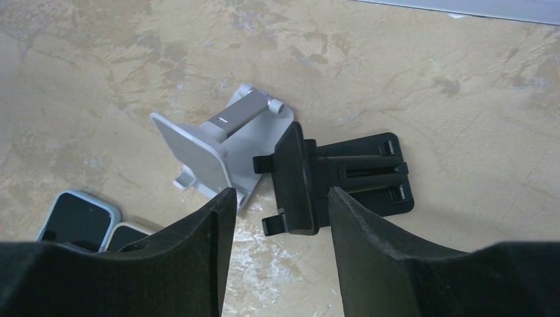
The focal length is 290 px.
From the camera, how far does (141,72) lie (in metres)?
0.315

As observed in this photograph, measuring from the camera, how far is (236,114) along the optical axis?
0.231 m

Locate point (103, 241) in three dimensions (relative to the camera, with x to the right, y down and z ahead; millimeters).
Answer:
(-178, 77, 278)

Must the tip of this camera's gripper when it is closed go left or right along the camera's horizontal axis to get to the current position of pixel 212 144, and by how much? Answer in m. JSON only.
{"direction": "left", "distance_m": 0.044}

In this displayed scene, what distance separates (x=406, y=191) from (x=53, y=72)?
41.1cm

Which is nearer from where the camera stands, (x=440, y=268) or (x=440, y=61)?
(x=440, y=268)

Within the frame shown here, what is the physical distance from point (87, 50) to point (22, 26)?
10.9 centimetres

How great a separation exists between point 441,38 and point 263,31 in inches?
6.69

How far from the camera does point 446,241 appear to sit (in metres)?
0.234

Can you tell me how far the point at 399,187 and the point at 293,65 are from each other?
5.99 inches

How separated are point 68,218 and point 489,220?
1.286 ft

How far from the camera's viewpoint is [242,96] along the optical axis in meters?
0.263

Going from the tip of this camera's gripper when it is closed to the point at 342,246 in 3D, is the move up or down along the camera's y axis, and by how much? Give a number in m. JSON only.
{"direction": "down", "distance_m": 0.018}

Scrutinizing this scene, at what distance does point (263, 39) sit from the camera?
0.961 ft

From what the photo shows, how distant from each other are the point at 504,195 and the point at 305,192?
0.179 m

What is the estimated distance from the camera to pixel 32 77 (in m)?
0.343

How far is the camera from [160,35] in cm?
31.7

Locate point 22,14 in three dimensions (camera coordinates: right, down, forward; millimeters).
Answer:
(-334, -190, 362)

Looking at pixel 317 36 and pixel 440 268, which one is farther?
pixel 317 36

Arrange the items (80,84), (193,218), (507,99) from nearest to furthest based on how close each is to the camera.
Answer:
1. (193,218)
2. (507,99)
3. (80,84)

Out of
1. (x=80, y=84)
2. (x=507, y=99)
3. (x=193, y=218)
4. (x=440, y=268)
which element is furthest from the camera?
(x=80, y=84)

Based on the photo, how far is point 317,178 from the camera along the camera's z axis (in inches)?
6.97

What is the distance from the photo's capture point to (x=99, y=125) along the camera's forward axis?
1.032ft

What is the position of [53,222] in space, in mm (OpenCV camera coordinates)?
(-239, 61, 292)

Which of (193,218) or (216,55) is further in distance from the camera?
(216,55)

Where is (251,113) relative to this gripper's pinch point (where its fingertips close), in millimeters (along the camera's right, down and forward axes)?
(-26, -56, 91)

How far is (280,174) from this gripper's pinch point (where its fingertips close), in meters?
0.072
